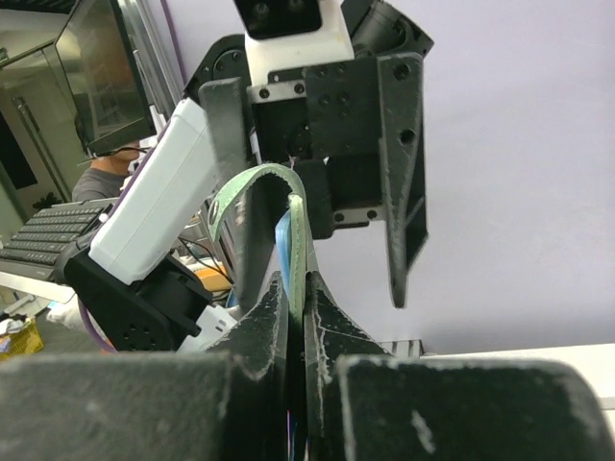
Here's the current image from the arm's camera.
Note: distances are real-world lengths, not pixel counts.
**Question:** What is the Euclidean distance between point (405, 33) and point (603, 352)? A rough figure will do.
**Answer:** 23in

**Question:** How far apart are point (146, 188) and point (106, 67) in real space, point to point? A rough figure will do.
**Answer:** Somewhere around 13in.

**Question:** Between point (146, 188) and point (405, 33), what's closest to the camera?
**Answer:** Closer: point (405, 33)

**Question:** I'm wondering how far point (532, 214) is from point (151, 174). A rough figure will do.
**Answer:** Just about 21in.

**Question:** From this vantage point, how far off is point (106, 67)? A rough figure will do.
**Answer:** Somewhere near 23in.

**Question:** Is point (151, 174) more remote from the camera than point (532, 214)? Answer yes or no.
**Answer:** No.

